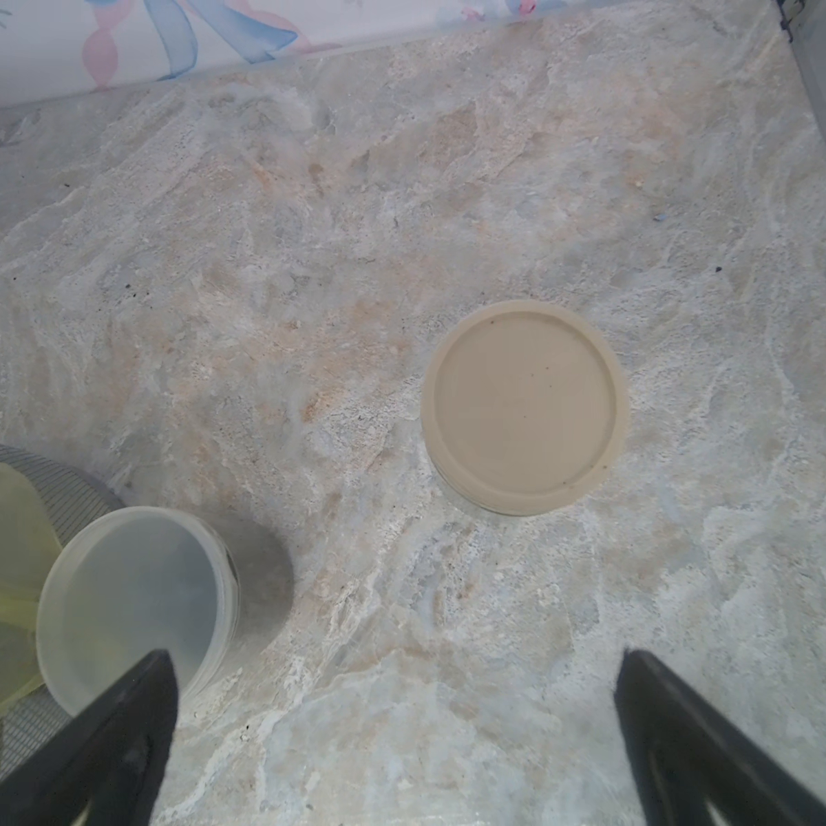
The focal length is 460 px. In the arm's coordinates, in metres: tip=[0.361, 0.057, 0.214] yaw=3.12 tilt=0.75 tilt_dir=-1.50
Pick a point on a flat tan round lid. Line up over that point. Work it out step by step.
Flat tan round lid: pixel (522, 403)
Going straight down, the gripper lands at: (439, 598)
Gap right in the image ~ 0.037 m
Gap up in the image ~ 0.077 m
Image right, in the arm's axes = (cos(yaw), sin(yaw)) = (cos(3.12), sin(3.12)) = (-1.000, 0.022)
Image up, in the arm's axes = (-sin(yaw), cos(yaw)) = (-0.022, -1.000)
Move = gap right * image right + gap up * image up = 0.037 * (-1.000, 0.022) + 0.077 * (-0.022, -1.000) = (-0.039, -0.076) m
Target = tip + move = (0.361, 0.057) + (-0.039, -0.076) = (0.322, -0.019) m
Length of the move = sqrt((-0.039)**2 + (-0.076)**2) = 0.085 m
Lined up already (within 0.02 m)? 0.085 >= 0.02, so no
